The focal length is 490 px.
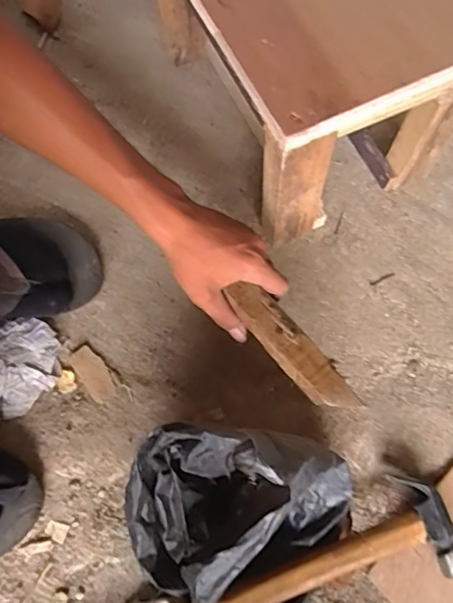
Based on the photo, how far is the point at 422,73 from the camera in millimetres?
366

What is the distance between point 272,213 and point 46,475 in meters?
0.33

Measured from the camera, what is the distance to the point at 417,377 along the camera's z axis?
0.52 metres

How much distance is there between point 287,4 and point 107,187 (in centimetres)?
21.7

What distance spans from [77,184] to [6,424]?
0.909 feet

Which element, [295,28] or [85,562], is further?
[85,562]

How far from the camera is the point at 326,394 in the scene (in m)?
0.41

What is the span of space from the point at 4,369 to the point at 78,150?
25.0cm

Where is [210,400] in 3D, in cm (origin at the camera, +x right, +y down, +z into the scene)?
(-1.5, 9.9, 52.1)

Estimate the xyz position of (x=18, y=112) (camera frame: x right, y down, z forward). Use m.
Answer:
(-0.164, -0.151, 0.387)

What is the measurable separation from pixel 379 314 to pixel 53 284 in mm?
350

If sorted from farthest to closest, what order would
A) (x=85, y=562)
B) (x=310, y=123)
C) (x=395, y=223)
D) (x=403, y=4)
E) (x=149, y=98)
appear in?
(x=149, y=98) → (x=395, y=223) → (x=85, y=562) → (x=403, y=4) → (x=310, y=123)

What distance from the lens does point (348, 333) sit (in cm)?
53.3

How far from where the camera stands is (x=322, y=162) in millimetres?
415

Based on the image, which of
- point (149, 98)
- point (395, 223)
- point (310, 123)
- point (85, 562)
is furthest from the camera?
point (149, 98)

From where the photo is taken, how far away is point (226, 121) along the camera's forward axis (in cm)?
61.3

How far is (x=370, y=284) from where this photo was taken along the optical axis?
0.55 metres

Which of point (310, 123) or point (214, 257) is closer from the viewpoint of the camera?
point (310, 123)

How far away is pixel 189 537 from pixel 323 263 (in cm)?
30.1

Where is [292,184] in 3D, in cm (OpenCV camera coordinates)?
(5.9, -10.5, 43.1)

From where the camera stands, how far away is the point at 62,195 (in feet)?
1.95

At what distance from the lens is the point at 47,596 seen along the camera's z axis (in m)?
0.49

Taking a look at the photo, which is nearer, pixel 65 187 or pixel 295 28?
pixel 295 28
